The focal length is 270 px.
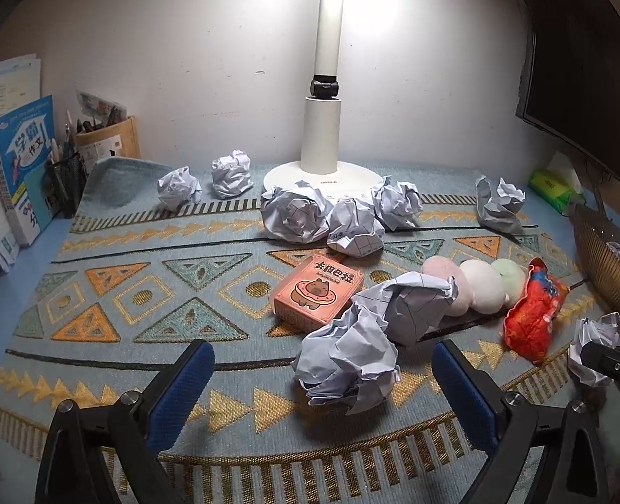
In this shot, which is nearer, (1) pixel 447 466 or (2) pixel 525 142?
(1) pixel 447 466

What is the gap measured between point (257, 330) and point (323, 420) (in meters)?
0.074

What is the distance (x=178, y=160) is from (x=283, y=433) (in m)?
0.391

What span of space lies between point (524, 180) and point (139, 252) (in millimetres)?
750

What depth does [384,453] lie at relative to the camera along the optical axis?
10.6cm

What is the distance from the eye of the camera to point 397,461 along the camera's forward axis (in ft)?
0.334

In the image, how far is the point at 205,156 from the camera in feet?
1.210

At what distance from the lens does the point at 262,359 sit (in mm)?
153

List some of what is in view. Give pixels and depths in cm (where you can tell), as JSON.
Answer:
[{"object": "pen holder", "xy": [65, 179]}, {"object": "patterned blue mat", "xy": [159, 304], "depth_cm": 18.2}, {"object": "dark monitor", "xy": [584, 75]}, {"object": "large paper ball", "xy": [366, 344], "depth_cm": 10.5}, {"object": "red snack bag", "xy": [534, 312], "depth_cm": 14.6}, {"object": "white desk lamp", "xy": [323, 145], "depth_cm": 31.8}]

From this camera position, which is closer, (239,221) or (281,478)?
(281,478)

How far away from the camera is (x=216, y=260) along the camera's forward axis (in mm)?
225

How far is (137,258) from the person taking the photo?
0.733 feet

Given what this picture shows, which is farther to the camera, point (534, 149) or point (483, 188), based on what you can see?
point (534, 149)

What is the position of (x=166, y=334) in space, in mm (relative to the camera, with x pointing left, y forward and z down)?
(101, 161, 56)

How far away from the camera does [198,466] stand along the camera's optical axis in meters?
0.096

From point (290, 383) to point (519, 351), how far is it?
0.173m

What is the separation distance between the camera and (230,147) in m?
0.369

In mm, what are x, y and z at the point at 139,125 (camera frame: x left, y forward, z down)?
(261, 313, -195)
